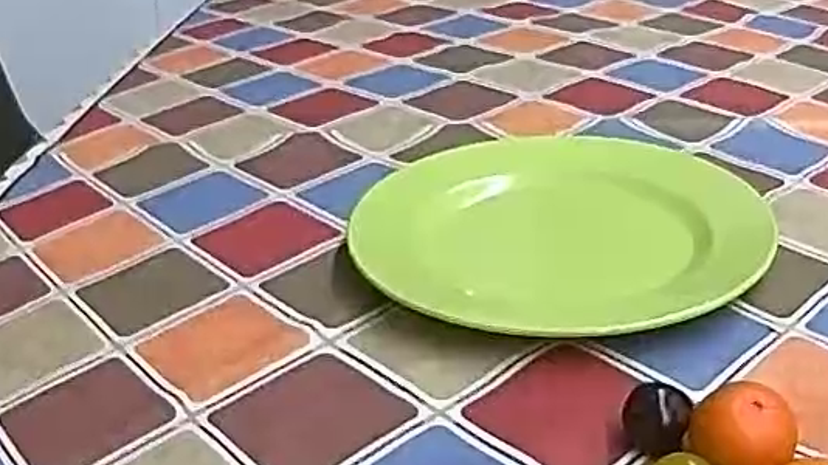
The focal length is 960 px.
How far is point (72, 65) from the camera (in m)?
1.668
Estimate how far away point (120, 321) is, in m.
0.452
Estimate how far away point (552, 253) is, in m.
0.492
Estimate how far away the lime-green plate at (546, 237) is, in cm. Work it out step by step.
Physical size ≈ 21.7 cm
Edges: (348, 237), (776, 237)
Apparent size = 776 - 348 = 428 px
Depth = focal length × physical size / apparent size = 960 × 21.7 / 428 = 48.7 cm
